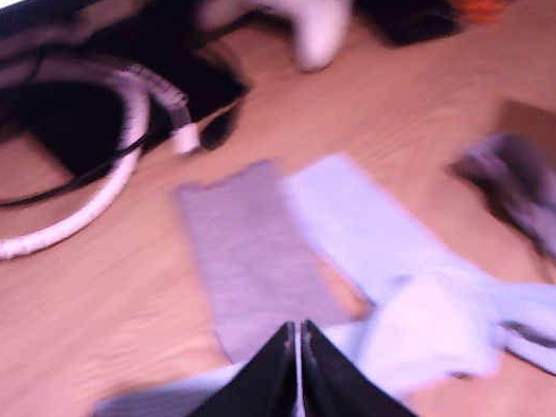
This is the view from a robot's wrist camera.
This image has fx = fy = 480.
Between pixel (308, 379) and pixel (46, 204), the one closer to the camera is pixel (308, 379).
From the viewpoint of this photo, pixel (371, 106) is 0.44 m away.
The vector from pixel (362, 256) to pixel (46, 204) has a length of 0.24 m.
